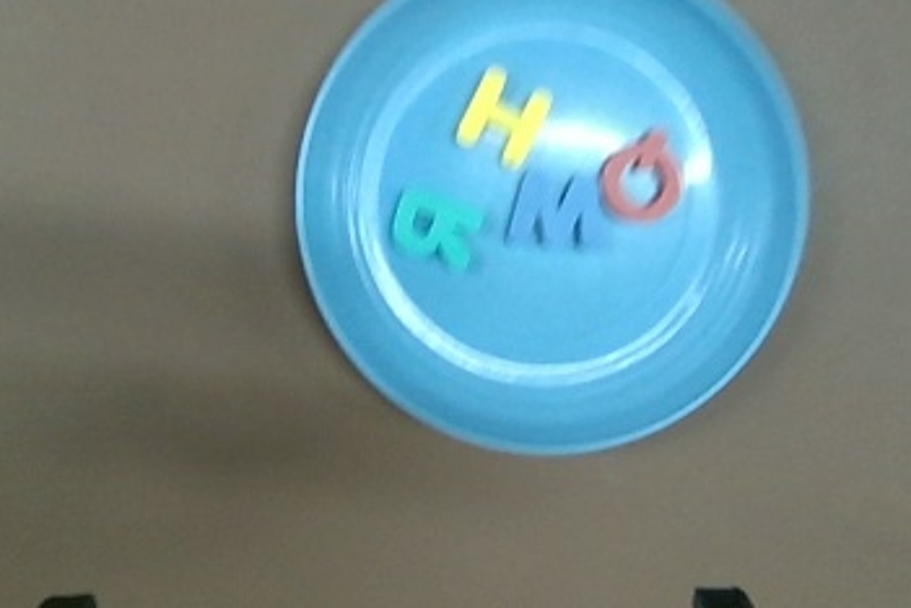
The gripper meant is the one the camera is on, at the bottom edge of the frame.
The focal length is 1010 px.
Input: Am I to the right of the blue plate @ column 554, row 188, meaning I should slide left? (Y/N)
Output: N
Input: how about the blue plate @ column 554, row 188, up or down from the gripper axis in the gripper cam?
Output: up
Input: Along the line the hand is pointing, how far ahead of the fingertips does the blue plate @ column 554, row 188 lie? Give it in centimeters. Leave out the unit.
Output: 25.1
